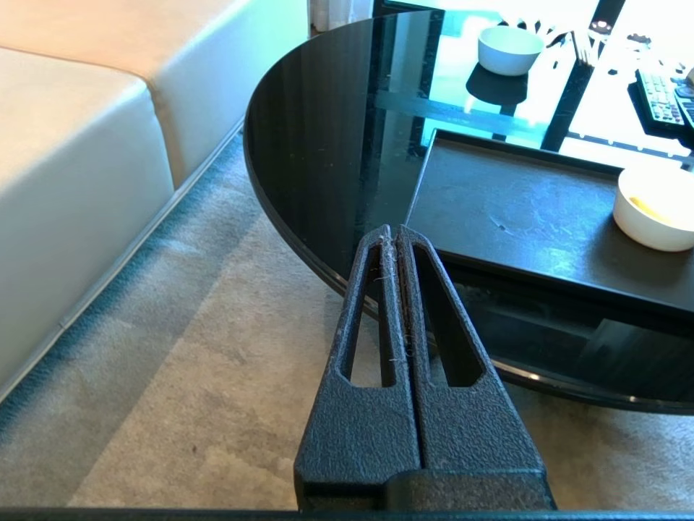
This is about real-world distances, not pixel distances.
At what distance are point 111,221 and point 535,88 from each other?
783 mm

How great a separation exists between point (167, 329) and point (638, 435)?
919mm

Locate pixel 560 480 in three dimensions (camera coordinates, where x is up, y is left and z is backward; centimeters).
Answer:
(-37.1, -35.9, -78.3)

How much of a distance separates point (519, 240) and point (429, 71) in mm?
435

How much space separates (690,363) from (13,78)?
1039 millimetres

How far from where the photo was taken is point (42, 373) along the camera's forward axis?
2.912 feet

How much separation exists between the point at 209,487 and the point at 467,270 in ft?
1.82

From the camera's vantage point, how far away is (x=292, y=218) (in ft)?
1.83

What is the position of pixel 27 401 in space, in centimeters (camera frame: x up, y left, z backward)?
(-25.4, 57.5, -84.8)

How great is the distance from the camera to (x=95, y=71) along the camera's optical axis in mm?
843

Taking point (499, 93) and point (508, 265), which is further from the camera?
point (499, 93)

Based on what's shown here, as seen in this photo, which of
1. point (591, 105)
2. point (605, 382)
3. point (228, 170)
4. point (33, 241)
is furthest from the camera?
point (228, 170)

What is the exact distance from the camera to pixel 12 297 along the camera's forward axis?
2.197ft

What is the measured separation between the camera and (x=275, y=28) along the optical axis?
1267mm

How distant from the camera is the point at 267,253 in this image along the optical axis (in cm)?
111.3

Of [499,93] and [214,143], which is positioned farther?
[214,143]

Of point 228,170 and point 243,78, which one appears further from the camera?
point 228,170

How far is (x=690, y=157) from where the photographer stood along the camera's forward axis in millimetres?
698

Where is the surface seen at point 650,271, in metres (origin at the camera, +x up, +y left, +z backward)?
(-0.013, -0.338, -0.519)

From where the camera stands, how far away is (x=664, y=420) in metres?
0.86

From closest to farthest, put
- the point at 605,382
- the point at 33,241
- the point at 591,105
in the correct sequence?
the point at 605,382 → the point at 33,241 → the point at 591,105

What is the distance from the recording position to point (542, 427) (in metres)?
0.85

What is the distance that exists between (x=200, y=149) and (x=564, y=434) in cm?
94.2
